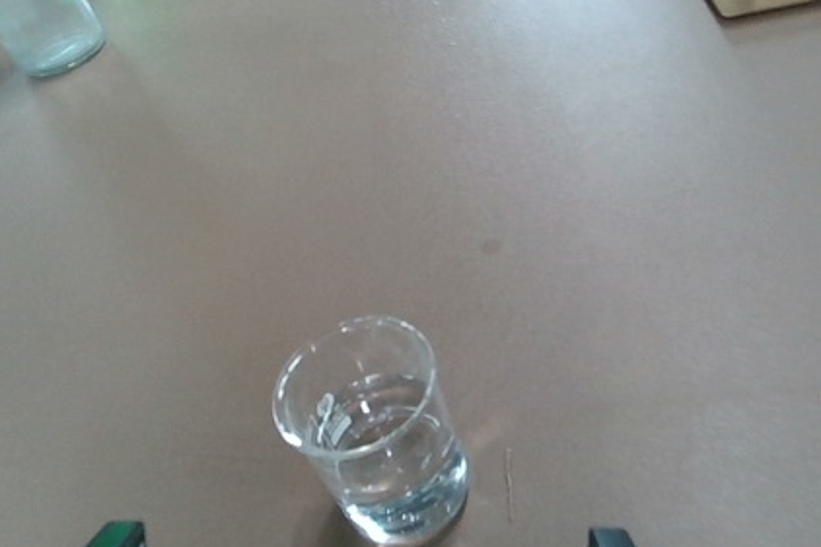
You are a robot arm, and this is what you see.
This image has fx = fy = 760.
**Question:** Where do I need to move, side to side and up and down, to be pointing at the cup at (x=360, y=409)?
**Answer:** Left: 0.9 cm / up: 0.4 cm.

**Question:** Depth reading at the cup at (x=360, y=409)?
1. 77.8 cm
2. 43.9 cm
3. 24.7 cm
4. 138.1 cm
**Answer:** 3

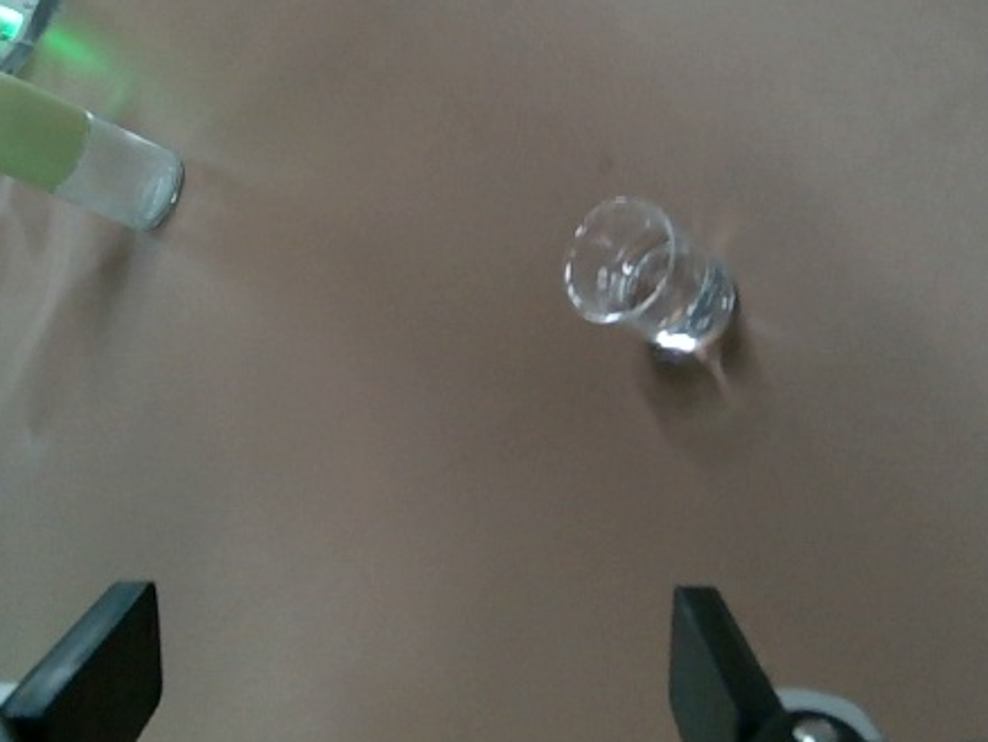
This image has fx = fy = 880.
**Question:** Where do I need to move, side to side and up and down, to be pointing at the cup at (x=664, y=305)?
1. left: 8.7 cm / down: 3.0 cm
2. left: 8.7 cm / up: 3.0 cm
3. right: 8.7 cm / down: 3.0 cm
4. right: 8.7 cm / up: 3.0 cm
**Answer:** 4

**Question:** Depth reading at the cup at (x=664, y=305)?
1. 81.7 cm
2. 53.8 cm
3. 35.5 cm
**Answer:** 3

